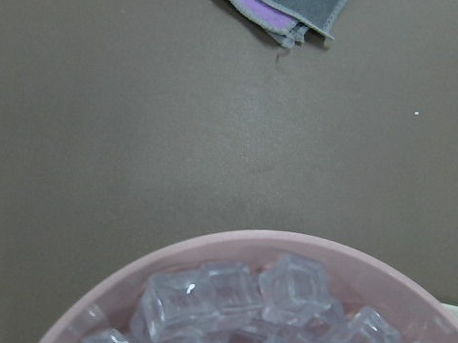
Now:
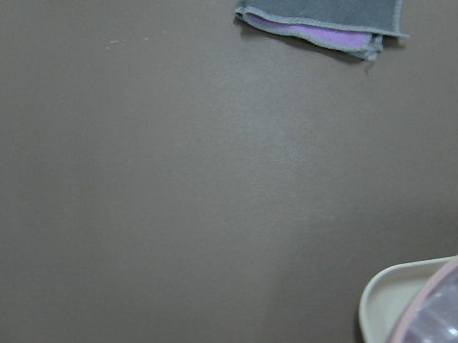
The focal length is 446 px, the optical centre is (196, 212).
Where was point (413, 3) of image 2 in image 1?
[356, 11]
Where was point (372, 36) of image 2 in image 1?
[298, 24]
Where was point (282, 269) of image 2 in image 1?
[93, 218]
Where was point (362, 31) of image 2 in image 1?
[289, 14]
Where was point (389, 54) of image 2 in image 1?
[308, 50]
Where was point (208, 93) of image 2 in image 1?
[104, 15]
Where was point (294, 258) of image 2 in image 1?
[111, 212]
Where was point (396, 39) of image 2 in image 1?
[323, 38]
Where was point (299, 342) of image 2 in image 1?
[72, 298]
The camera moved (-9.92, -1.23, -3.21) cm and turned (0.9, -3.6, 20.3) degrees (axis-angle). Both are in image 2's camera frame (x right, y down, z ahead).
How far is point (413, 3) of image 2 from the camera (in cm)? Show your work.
Same point in image 1: (356, 11)
Lens distortion: small
With the camera's turn undone = (356, 11) rotated by (-0.9, 3.6, -20.3) degrees = (306, -33)
Disparity in x = 306 − 413 = -107 px
Pixels from centre = 306 − 196 = 110 px
Depth = (focal length × move right − pixels from centre × move ahead) / disparity = (446 × (-9.92) − 110 × (-3.21)) / (-107) = (-4424.32 − (-353.1)) / (-107) = -4071.22 / (-107) = 38.0 cm
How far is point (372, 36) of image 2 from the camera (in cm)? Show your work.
Same point in image 1: (298, 24)
Lens distortion: small
With the camera's turn undone = (298, 24) rotated by (-0.9, 3.6, -20.3) degrees = (255, 1)
Disparity in x = 255 − 372 = -117 px
Pixels from centre = 255 − 196 = 59 px
Depth = (focal length × move right − pixels from centre × move ahead) / disparity = (446 × (-9.92) − 59 × (-3.21)) / (-117) = (-4424.32 − (-189.39)) / (-117) = -4234.93 / (-117) = 36.2 cm
